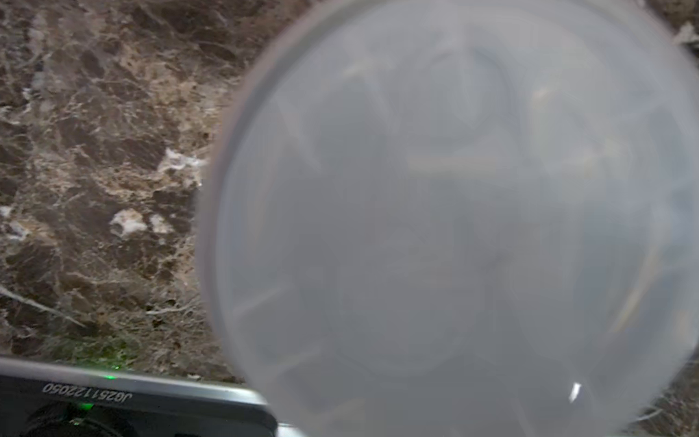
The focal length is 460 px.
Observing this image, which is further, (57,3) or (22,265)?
(22,265)

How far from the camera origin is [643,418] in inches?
9.41

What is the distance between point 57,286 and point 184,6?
13.8cm

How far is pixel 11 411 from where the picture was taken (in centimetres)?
23.5

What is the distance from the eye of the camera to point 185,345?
23.1 centimetres

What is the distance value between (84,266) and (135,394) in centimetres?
7.0

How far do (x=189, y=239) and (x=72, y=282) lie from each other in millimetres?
62

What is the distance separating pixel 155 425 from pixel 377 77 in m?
0.24

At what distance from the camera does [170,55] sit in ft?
0.60

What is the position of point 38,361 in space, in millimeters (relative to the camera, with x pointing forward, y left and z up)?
(236, 158, -68)

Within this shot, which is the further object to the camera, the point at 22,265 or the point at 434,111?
the point at 22,265

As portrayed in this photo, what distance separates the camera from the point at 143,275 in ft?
0.71

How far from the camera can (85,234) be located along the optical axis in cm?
21.1

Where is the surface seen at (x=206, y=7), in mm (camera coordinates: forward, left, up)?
(177, 55, 76)

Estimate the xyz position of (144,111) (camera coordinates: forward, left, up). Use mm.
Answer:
(192, 85, 41)

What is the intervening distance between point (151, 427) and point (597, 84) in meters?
0.25

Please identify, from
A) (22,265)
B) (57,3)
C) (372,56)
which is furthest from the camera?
(22,265)

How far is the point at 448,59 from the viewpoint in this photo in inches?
2.06

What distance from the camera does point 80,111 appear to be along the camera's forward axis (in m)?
0.19

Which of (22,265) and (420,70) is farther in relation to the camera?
(22,265)

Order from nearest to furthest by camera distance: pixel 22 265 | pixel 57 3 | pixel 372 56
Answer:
pixel 372 56, pixel 57 3, pixel 22 265

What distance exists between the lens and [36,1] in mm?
178

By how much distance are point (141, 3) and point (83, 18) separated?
0.079 feet
